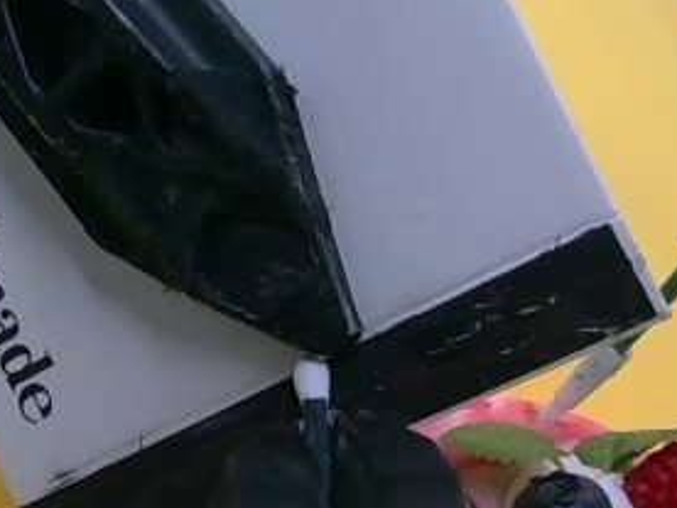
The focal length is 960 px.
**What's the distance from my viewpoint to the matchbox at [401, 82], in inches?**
4.5

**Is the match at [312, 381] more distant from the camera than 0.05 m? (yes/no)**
Yes.

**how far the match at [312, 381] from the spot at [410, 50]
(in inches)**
1.6

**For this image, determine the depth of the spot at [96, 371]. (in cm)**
12.2

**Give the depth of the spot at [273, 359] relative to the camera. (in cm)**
11.6

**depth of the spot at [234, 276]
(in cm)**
11.0

